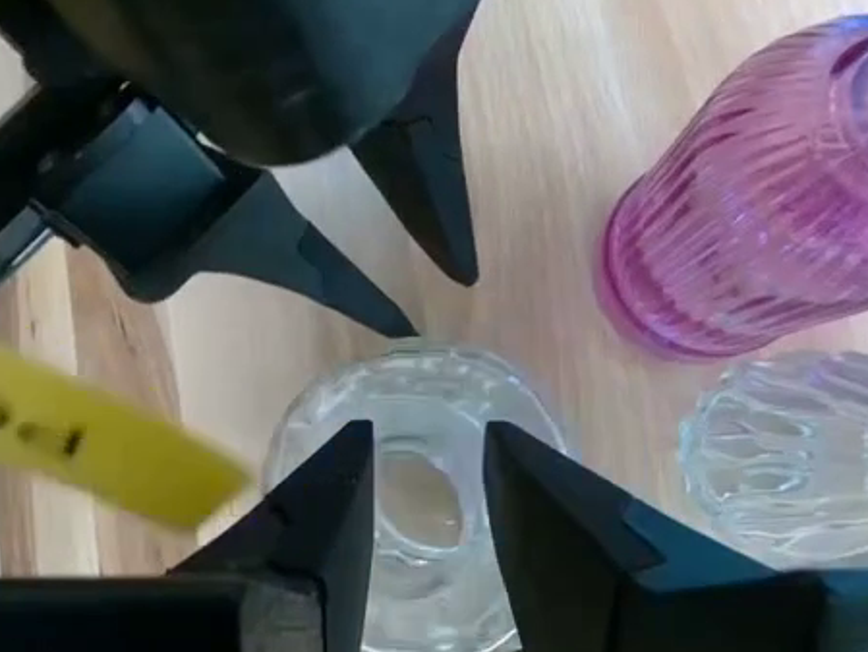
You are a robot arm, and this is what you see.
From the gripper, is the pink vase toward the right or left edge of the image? right
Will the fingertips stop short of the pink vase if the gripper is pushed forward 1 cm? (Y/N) Y
